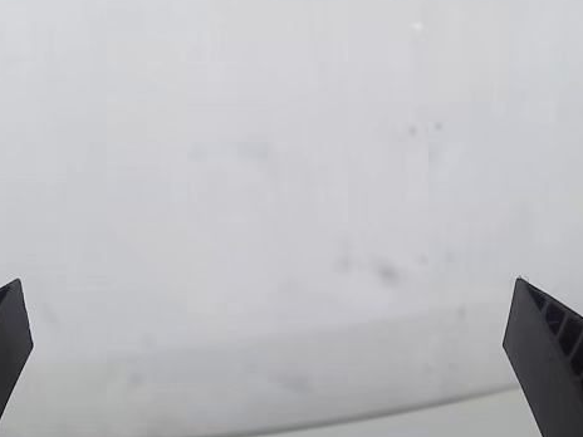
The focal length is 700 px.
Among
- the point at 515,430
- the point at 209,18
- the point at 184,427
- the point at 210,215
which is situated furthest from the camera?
the point at 184,427

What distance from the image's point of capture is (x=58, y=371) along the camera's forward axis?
83.2cm

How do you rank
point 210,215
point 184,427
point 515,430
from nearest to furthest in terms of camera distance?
point 515,430 < point 210,215 < point 184,427

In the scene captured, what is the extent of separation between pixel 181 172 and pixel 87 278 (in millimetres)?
176

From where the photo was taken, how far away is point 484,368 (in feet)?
2.781

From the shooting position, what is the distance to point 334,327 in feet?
2.678

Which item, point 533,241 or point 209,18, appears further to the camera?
point 533,241

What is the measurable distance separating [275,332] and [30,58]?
42.5cm

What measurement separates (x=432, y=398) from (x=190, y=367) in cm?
31.4

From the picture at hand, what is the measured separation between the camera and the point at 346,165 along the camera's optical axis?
0.743 m

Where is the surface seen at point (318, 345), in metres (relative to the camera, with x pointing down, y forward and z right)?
(0.154, 0.825, 0.033)

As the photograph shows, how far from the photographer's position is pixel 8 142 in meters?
0.718

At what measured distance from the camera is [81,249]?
2.523 feet

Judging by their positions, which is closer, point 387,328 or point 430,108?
point 430,108

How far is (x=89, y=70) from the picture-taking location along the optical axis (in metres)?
0.691

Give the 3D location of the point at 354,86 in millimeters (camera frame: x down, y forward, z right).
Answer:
(-138, 710, 66)

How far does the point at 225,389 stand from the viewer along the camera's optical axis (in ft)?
2.774

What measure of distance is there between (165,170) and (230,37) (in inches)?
6.33

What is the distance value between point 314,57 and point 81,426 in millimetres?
571

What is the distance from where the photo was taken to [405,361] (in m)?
0.837

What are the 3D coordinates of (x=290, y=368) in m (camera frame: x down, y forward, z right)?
(0.184, 0.836, 0.000)

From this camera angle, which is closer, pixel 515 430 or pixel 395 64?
pixel 515 430

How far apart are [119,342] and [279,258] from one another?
0.226 m
